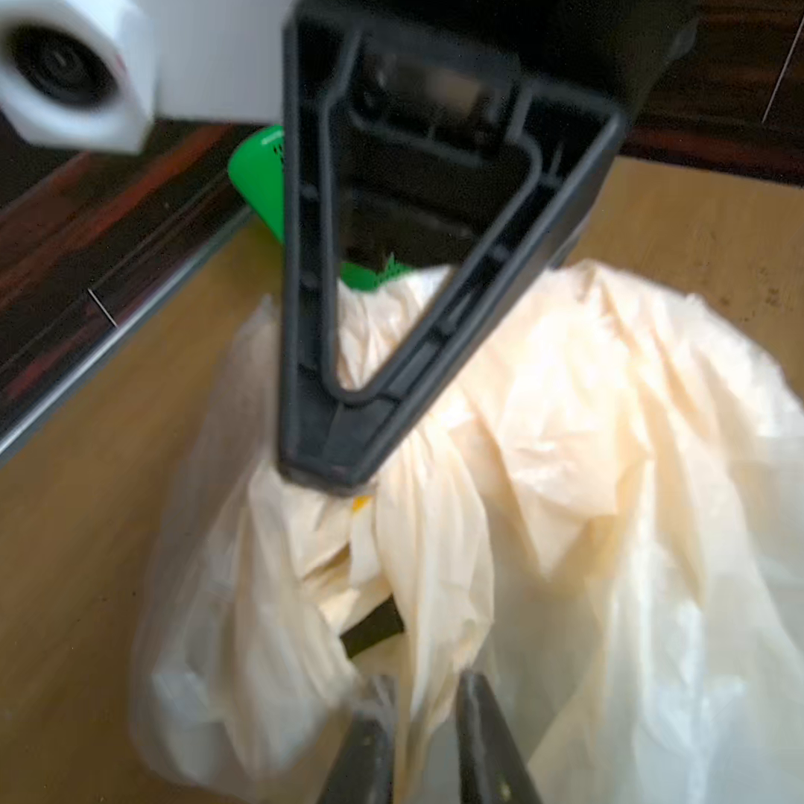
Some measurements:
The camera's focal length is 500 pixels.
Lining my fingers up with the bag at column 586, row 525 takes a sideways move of 3.0 centimeters right.
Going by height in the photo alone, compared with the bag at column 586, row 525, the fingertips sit lower.
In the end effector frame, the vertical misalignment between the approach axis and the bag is 3.0 centimeters up.
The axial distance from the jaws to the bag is 1.0 centimeters.
